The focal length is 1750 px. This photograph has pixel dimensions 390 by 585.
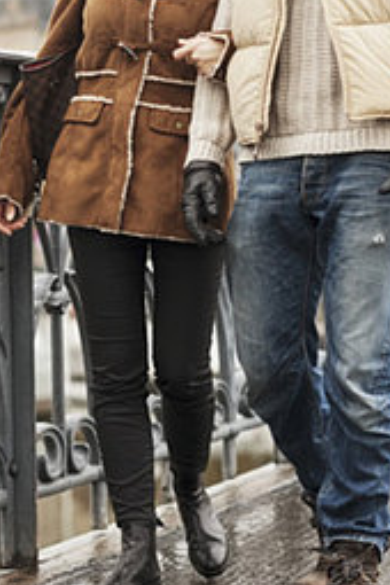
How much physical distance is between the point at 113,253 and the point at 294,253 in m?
0.42

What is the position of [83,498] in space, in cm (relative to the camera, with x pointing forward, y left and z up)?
(2629, 164, -306)

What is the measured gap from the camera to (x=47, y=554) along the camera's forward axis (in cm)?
455

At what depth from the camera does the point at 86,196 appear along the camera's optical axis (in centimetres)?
394

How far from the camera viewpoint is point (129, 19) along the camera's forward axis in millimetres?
3944

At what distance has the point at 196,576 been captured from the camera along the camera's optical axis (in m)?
4.25

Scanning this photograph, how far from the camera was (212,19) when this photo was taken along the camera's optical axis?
401 cm

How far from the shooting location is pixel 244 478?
219 inches

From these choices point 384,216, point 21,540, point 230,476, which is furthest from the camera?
point 230,476

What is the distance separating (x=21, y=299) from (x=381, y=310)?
1.10 metres

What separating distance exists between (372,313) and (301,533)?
1144mm

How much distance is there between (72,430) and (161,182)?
97cm

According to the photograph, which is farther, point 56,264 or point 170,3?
point 56,264

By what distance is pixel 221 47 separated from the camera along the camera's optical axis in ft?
12.7

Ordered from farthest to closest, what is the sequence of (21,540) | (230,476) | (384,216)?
1. (230,476)
2. (21,540)
3. (384,216)

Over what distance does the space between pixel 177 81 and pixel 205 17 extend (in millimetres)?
162

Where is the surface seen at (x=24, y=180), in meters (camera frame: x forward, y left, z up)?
(4.12, 0.40, 0.26)

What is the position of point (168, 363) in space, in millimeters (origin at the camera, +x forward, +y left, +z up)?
(4142, 62, -167)

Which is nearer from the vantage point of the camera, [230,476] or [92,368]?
[92,368]

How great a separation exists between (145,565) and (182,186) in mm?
866

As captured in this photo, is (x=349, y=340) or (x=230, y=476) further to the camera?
(x=230, y=476)

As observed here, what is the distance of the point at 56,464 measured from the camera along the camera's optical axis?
458 centimetres

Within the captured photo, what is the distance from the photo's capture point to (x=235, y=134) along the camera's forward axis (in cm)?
396
